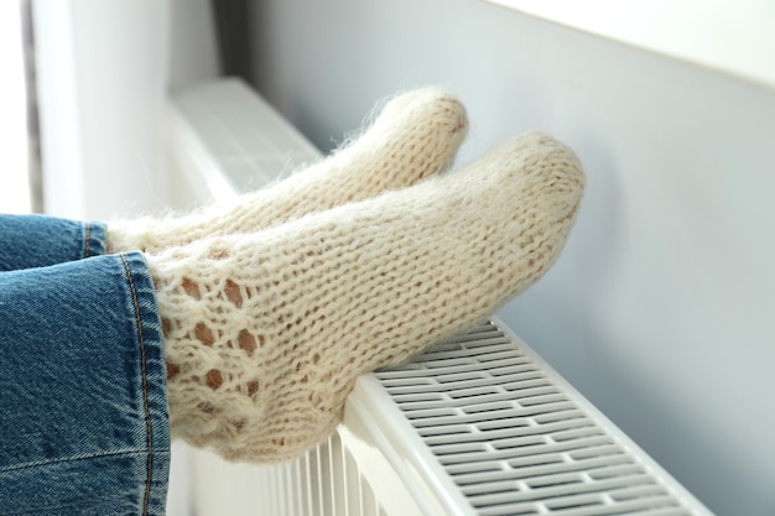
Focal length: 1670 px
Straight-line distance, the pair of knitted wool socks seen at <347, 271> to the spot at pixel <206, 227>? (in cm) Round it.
16cm

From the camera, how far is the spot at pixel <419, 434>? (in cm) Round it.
82cm

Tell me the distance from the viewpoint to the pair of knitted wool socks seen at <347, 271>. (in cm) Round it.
90cm

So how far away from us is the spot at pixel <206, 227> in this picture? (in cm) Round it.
104cm

